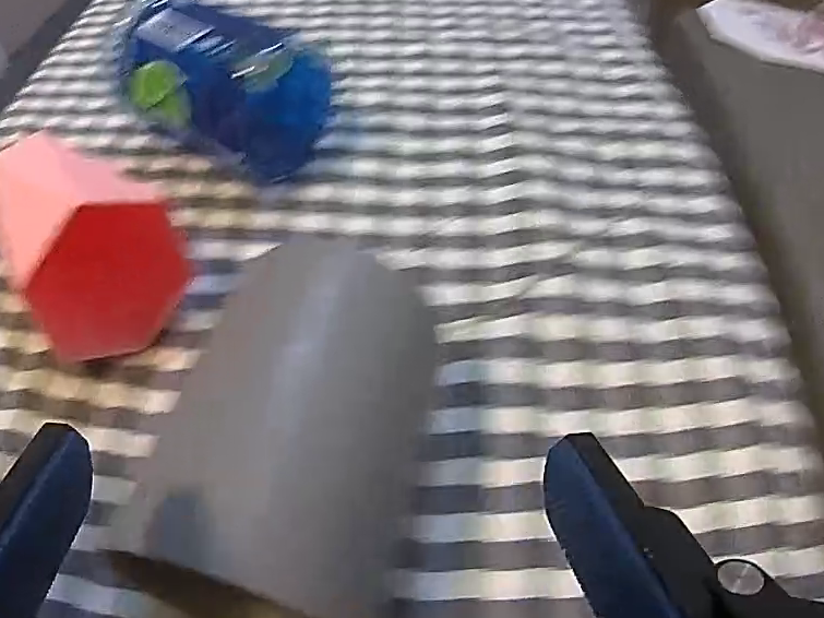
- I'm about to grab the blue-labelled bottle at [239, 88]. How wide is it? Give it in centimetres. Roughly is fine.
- ~6 centimetres
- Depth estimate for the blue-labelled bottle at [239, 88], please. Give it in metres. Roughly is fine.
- ~0.27 metres
